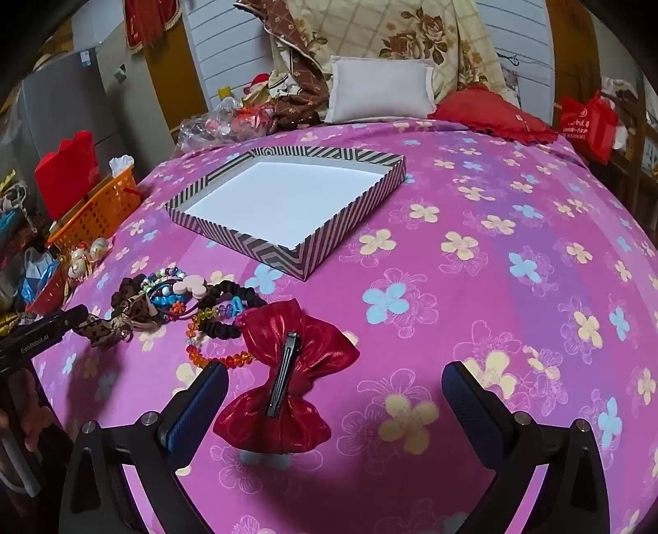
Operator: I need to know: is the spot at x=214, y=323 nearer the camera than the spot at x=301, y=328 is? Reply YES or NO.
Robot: NO.
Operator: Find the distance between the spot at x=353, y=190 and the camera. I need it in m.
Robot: Roughly 0.319 m.
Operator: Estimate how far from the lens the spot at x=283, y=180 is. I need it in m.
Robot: Roughly 0.377 m.
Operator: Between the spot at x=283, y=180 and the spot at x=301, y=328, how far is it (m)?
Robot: Roughly 0.301 m.
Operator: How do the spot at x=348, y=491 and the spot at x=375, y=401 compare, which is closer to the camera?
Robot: The spot at x=348, y=491.
